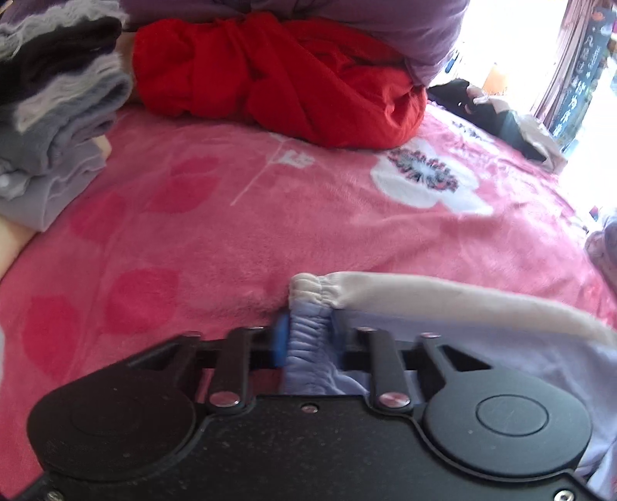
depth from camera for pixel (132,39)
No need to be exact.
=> 20 centimeters.
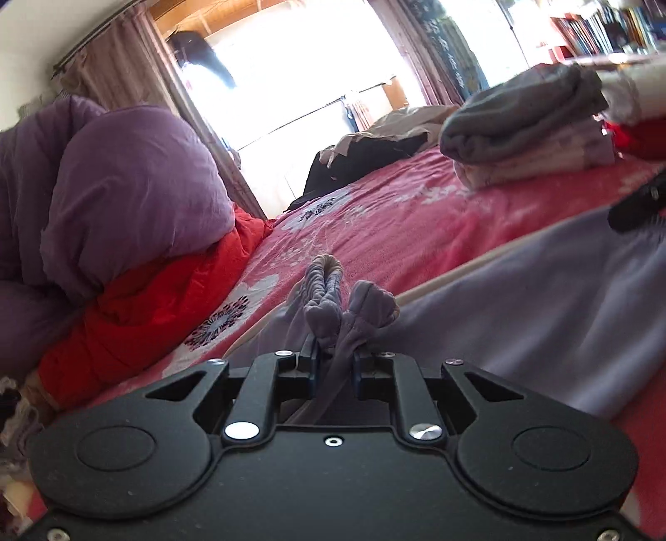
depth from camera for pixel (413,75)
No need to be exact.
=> 178 centimeters.
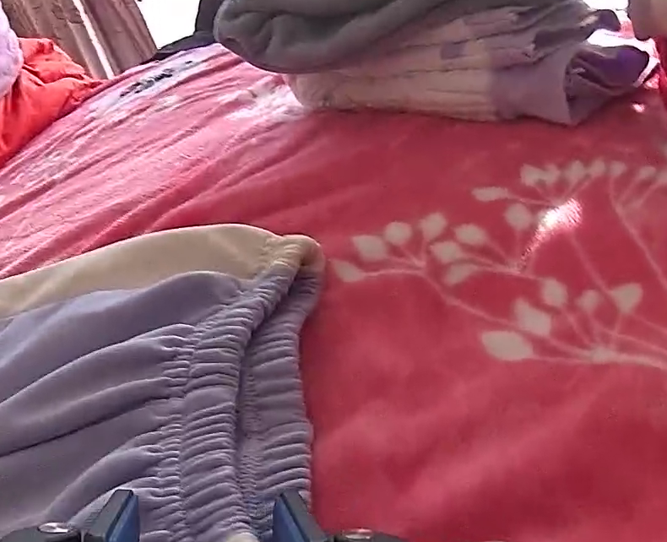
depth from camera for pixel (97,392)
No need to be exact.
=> 20 centimeters.
